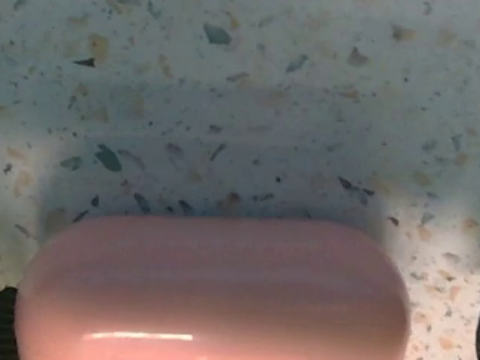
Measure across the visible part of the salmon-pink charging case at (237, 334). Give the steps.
Physical size: about 5.6 cm
Endpoints: (17, 334), (408, 334)
Size in pixels = 408 - 17 = 391 px
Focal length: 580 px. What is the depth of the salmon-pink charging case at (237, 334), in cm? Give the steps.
Distance = focal length * physical size / size in pixels = 580 * 5.6 / 391 = 8.3 cm
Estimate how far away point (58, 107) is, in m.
0.09
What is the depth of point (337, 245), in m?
0.09
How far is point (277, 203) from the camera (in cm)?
9.6
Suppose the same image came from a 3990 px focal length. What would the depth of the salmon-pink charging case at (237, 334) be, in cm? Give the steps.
Distance = focal length * physical size / size in pixels = 3990 * 5.6 / 391 = 57.1 cm
